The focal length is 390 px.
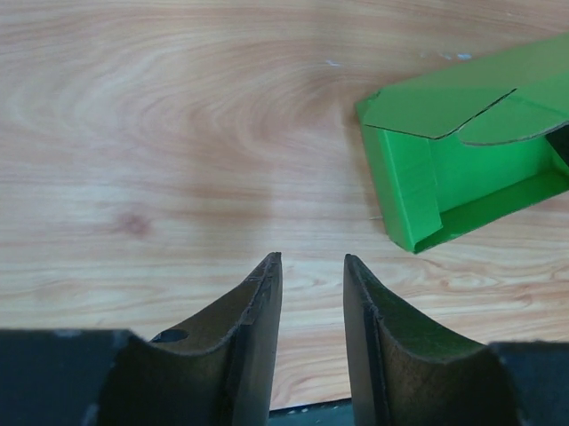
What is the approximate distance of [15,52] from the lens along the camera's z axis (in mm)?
164

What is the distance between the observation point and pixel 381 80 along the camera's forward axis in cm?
20.1

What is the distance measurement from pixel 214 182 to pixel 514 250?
0.656 feet

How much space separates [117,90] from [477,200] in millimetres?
203

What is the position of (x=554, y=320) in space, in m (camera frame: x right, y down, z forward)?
(0.202, 0.081, 0.269)

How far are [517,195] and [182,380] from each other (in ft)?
0.771

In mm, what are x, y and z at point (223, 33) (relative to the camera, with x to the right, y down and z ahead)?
(-28, -83, 179)

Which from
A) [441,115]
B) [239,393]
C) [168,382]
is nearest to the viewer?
[168,382]

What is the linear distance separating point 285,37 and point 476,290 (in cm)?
19.6

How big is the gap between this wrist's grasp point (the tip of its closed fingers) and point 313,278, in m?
0.070

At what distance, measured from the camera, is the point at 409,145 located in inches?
7.16

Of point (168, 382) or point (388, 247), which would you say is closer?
point (168, 382)

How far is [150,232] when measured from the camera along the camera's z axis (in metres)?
0.191

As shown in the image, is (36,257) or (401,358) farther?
(36,257)

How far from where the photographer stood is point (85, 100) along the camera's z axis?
0.173m

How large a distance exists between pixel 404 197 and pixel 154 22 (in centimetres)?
13.9

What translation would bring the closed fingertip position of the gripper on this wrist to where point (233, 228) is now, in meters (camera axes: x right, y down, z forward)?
(-0.036, -0.011, 0.051)

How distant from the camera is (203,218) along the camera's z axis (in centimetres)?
19.5

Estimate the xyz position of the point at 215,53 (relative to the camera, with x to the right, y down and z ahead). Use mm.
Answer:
(-31, -74, 180)

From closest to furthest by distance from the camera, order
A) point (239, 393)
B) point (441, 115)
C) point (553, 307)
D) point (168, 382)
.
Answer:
point (168, 382), point (239, 393), point (441, 115), point (553, 307)

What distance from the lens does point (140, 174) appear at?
18.4cm

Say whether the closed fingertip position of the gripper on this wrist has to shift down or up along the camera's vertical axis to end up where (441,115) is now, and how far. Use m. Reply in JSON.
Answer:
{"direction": "up", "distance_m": 0.057}

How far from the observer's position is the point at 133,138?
18.1 cm

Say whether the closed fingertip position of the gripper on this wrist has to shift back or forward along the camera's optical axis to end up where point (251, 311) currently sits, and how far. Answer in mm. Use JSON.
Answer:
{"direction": "back", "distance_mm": 58}

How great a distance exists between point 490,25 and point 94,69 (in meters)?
0.206

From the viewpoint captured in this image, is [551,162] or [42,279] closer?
[42,279]

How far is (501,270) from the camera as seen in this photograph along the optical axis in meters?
0.247
